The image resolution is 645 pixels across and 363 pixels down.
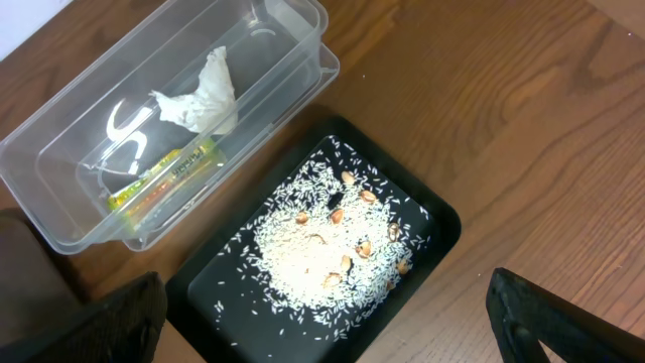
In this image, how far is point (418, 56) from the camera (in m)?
0.394

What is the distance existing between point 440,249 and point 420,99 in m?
0.173

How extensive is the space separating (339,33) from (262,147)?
173 millimetres

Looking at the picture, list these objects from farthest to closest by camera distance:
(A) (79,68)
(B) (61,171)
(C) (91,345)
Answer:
(A) (79,68)
(B) (61,171)
(C) (91,345)

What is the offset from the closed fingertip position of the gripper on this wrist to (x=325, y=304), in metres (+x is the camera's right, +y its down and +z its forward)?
(0.006, 0.097, 0.253)

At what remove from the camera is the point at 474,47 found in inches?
15.38

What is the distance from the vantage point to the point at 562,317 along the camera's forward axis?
6.3 cm

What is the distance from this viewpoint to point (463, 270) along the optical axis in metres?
0.346

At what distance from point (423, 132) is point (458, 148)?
0.138ft

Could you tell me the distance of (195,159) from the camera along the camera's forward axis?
12.81 inches

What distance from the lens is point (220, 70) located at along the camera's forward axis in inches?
14.57

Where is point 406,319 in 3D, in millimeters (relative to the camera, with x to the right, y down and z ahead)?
(91, 146, 341)

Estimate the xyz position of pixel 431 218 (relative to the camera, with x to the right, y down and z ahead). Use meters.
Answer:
(0.122, 0.042, 0.355)

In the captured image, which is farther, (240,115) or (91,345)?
(240,115)

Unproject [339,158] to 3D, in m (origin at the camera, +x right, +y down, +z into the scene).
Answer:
(0.022, -0.024, 0.375)

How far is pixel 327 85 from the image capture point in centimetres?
39.5

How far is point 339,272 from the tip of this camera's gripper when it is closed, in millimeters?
266

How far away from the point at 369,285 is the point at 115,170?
0.320 m

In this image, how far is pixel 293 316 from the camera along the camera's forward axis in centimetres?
34.7

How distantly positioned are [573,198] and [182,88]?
463mm

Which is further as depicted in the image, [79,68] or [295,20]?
[79,68]

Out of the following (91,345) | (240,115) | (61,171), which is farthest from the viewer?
(61,171)

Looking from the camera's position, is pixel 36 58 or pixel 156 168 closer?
pixel 156 168

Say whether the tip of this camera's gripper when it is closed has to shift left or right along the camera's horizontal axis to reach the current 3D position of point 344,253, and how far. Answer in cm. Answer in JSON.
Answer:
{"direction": "right", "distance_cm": 2.7}

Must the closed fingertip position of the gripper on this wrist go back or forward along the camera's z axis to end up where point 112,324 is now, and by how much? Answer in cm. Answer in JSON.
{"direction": "back", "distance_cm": 1.7}

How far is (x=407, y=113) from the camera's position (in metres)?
0.382

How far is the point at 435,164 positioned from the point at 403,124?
5.9 centimetres
